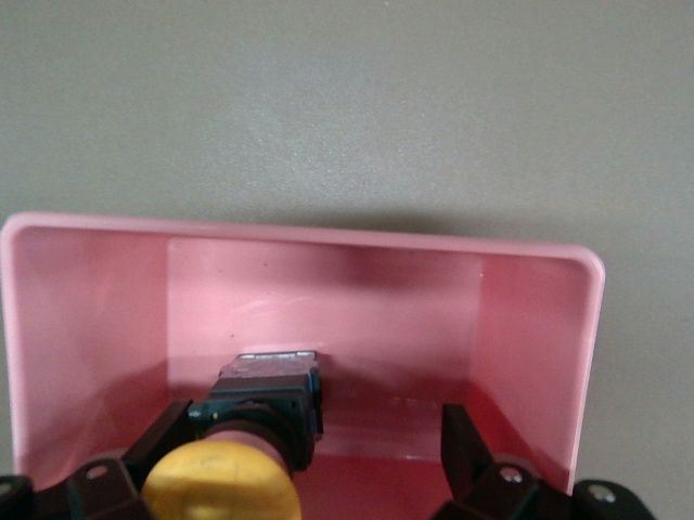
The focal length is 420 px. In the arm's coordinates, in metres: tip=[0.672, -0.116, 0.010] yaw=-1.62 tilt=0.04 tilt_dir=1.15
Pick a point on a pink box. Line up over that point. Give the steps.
Pink box: at (542, 326)
Going straight down, the gripper lands at: (322, 414)
Gap right in the picture: about 0.071 m
Gap up in the picture: about 0.043 m
Picture right, in the arm's axes = (cos(yaw), sin(yaw)) = (cos(-1.62), sin(-1.62)) = (-0.049, -0.999)
Picture up, in the arm's axes = (-sin(yaw), cos(yaw)) = (0.999, -0.049)
Move = gap right * picture right + gap up * picture up = 0.071 * (-0.049, -0.999) + 0.043 * (0.999, -0.049) = (0.039, -0.073) m
Target = tip + move = (0.672, -0.116) + (0.039, -0.073) = (0.711, -0.189) m
Distance to move = sqrt(0.039^2 + (-0.073)^2) = 0.083 m
Lined up before moving (within 0.02 m)? 0.083 >= 0.02, so no
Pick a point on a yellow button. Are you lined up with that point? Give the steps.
Yellow button: at (221, 486)
Going straight down, the gripper lands at: (322, 414)
Gap right in the picture: about -0.017 m
Gap up in the picture: about 0.013 m (measured in the arm's xy plane; from this camera angle, the point appears below the landing spot)
Picture right, in the arm's axes = (cos(yaw), sin(yaw)) = (cos(-1.62), sin(-1.62)) = (-0.049, -0.999)
Picture up, in the arm's axes = (-sin(yaw), cos(yaw)) = (0.999, -0.049)
Move = gap right * picture right + gap up * picture up = -0.017 * (-0.049, -0.999) + 0.013 * (0.999, -0.049) = (0.014, 0.016) m
Target = tip + move = (0.672, -0.116) + (0.014, 0.016) = (0.686, -0.100) m
Distance to move = sqrt(0.014^2 + 0.016^2) = 0.021 m
Lined up (within 0.02 m)? 0.021 >= 0.02, so no
